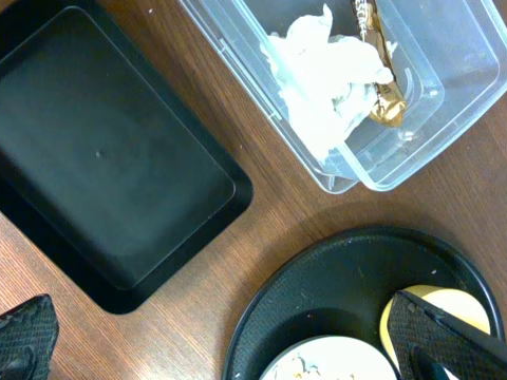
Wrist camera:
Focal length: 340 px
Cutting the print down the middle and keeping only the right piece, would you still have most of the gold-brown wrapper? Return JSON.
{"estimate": "yes"}
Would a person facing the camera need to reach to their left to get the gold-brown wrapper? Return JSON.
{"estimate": "yes"}
